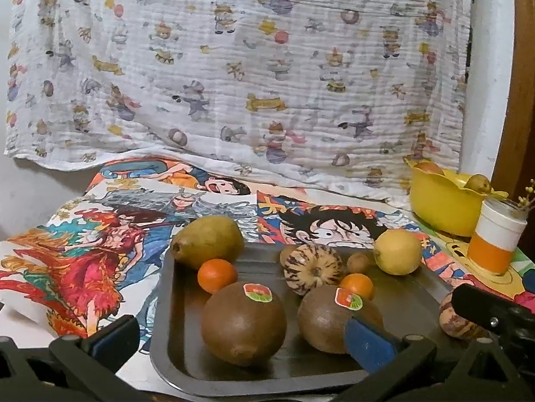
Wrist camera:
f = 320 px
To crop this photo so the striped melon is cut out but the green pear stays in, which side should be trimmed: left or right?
right
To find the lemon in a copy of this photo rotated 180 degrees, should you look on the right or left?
left
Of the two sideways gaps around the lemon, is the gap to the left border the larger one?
yes
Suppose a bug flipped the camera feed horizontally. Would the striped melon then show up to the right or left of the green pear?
left
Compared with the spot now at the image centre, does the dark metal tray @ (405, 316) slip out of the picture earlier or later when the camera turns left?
earlier
